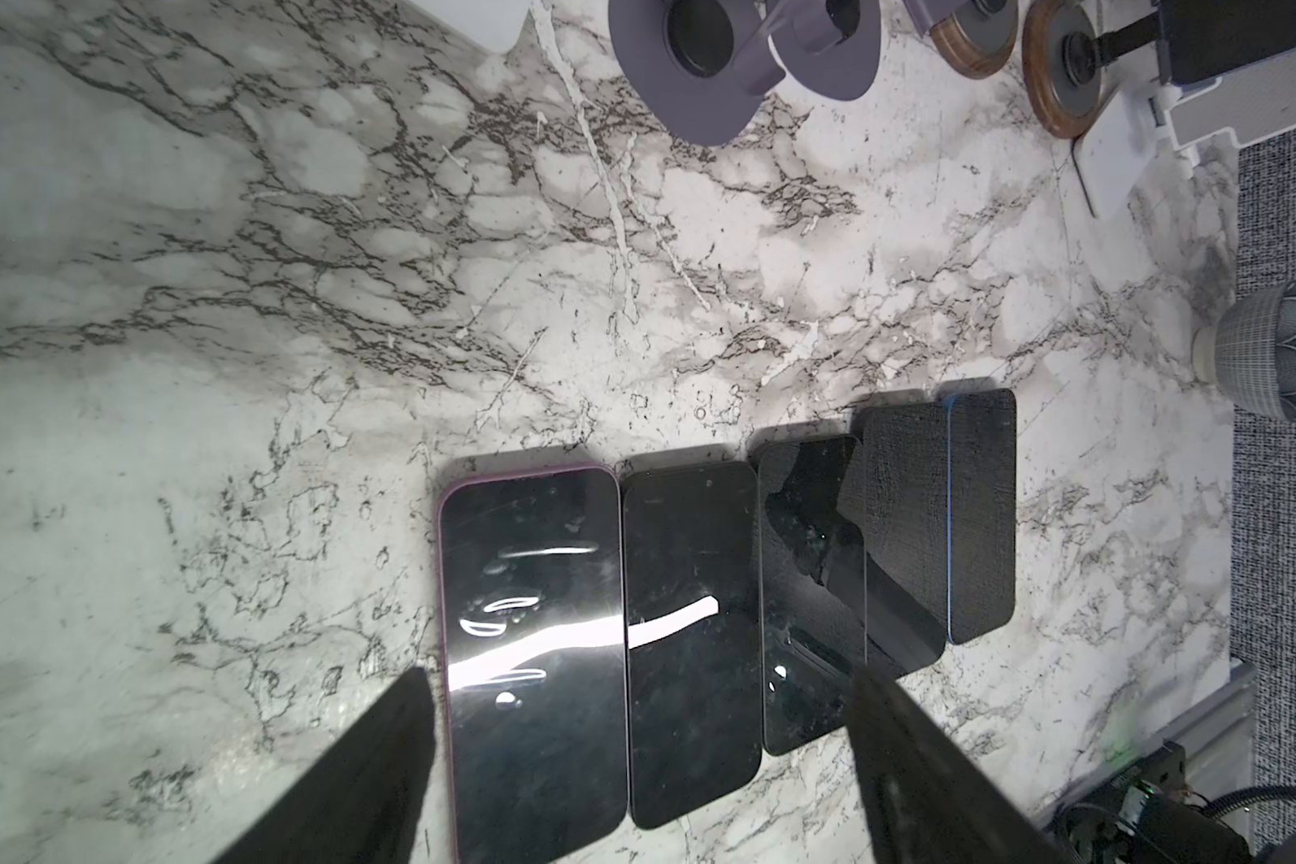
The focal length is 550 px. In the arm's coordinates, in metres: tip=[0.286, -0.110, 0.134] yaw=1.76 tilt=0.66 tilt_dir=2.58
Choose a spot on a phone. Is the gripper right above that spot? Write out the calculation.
Phone: at (532, 530)
Spot straight below the gripper: (479, 541)
Gap right in the picture ≈ 0.020 m
Gap up in the picture ≈ 0.001 m
Picture right, in the arm's axes = (cos(yaw), sin(yaw)) = (cos(1.76), sin(1.76)) = (-0.188, 0.982)
Picture up, in the arm's axes = (-sin(yaw), cos(yaw)) = (-0.982, -0.188)
Move = gap right * picture right + gap up * picture up = 0.020 * (-0.188, 0.982) + 0.001 * (-0.982, -0.188) = (-0.005, 0.019) m
Goal = tip + move = (0.286, -0.110) + (-0.005, 0.019) = (0.281, -0.091) m
Length of the move = sqrt((-0.005)^2 + 0.019^2) = 0.01965 m
Lined up (within 0.02 m)? 0.01965 < 0.02, so yes
